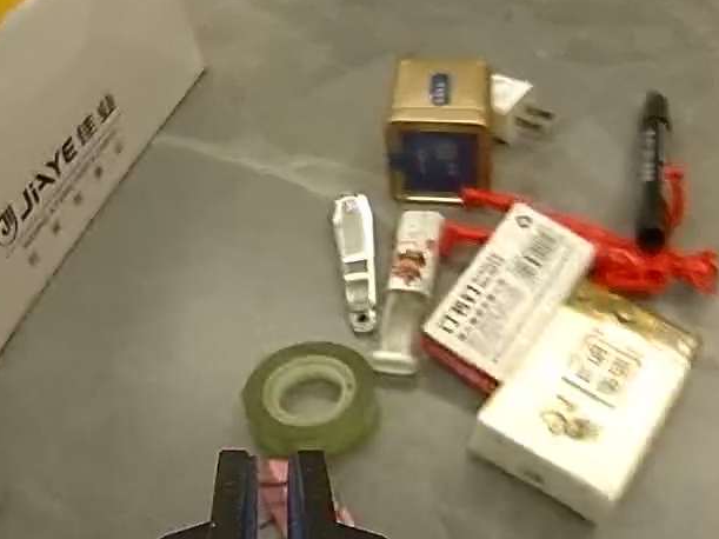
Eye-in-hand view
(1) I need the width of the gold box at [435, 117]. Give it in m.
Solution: 0.047
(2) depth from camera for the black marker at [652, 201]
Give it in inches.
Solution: 10.9
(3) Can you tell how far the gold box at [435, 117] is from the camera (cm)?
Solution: 30.6
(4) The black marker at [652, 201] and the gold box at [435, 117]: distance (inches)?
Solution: 4.0
